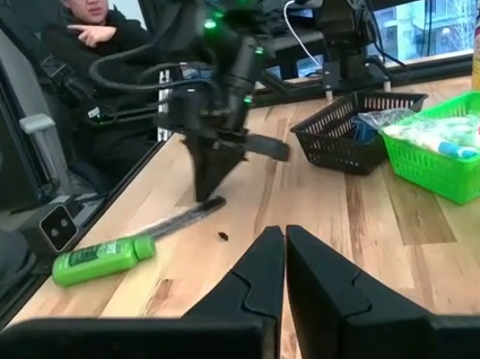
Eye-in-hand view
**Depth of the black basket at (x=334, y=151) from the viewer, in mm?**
Seen from the camera, the black basket at (x=334, y=151) lies at a depth of 445 millimeters.

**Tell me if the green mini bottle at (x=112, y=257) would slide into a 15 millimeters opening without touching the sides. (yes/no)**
No

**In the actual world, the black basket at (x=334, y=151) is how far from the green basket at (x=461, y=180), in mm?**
The segment joining the black basket at (x=334, y=151) and the green basket at (x=461, y=180) has a length of 148 millimeters.

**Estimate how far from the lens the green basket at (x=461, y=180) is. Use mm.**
The green basket at (x=461, y=180) sits 334 millimeters from the camera.

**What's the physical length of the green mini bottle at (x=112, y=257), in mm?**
At full length, the green mini bottle at (x=112, y=257) measures close to 101 millimeters.

